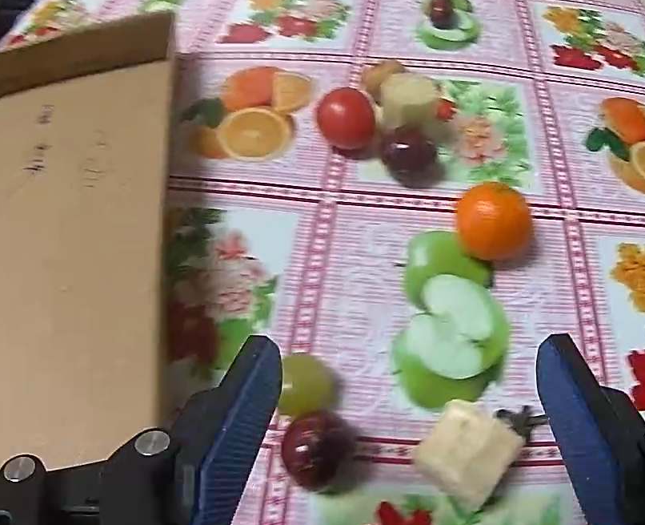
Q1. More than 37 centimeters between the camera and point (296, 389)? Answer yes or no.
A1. No.

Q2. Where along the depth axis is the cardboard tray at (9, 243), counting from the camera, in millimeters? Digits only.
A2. 236

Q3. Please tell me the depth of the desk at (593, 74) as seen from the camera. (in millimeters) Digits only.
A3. 293

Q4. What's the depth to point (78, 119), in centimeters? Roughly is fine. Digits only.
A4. 29

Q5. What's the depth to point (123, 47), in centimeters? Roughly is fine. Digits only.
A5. 31

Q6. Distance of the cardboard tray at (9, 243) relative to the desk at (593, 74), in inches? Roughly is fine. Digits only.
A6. 15

